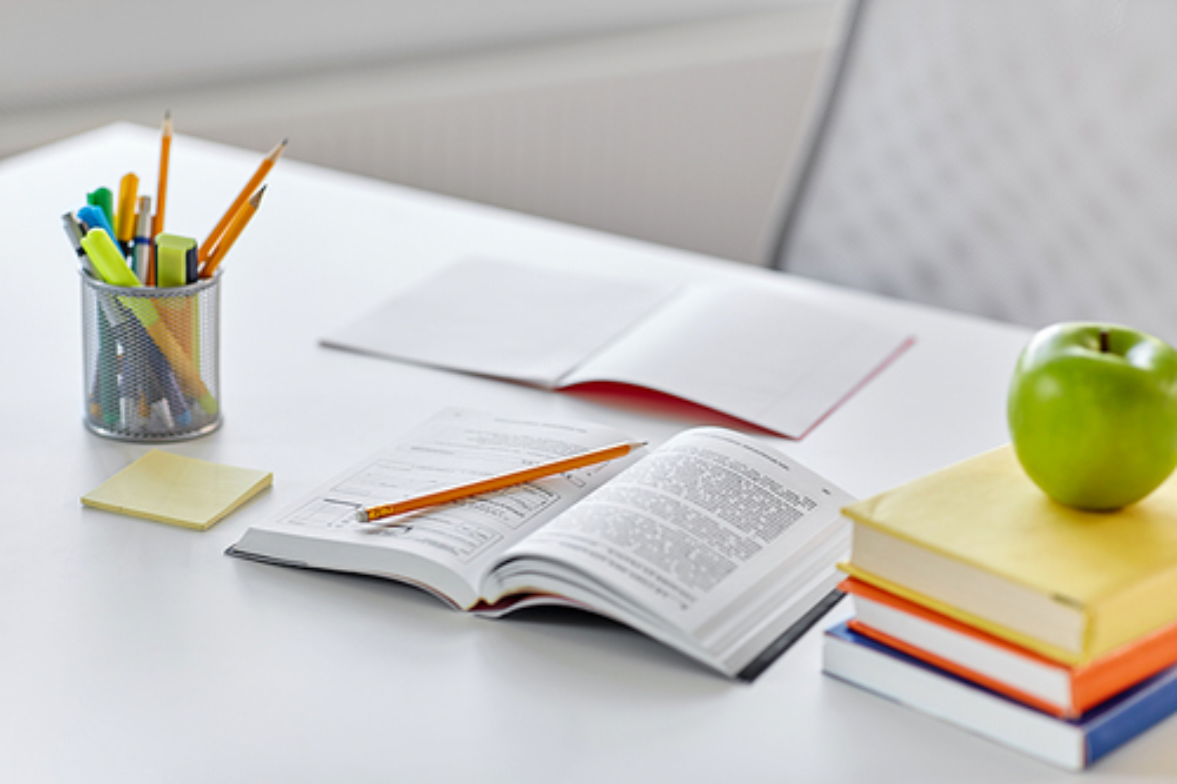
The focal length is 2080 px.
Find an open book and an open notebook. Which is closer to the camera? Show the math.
Open book: pixel (592, 533), depth ~ 107.0 cm
Open notebook: pixel (634, 340), depth ~ 144.3 cm
Depths: 107.0 < 144.3
Closer: open book
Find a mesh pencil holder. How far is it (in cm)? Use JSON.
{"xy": [151, 359], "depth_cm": 123.1}
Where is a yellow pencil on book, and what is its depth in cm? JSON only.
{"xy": [497, 481], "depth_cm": 115.7}
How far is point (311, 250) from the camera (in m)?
1.623
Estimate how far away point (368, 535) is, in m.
1.112
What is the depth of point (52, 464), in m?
1.227
